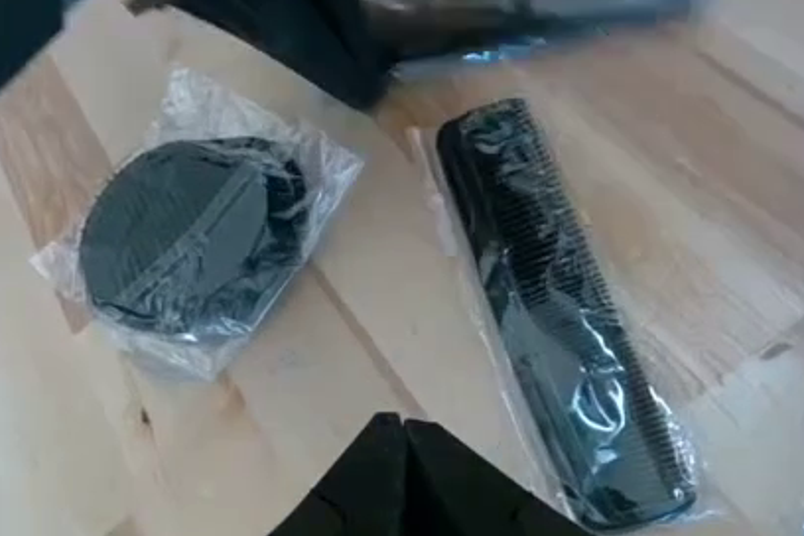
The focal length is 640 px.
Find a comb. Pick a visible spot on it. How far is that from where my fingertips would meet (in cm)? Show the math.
Where the fingertips would meet: pixel (402, 437), depth ≈ 10.9 cm
Comb: pixel (605, 424), depth ≈ 15.7 cm
Ahead = object depth - fingertip depth = 15.7 - 10.9 = 4.8 cm
Right of the fingertips ≈ 5.5 cm
Down from the fingertips ≈ 0.5 cm
Total distance = √(ahead² + right² + down²) = √(4.8² + 5.5² + 0.5²) = 7.3 cm
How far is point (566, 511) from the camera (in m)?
0.155
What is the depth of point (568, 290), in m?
0.171
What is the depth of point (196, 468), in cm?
20.0
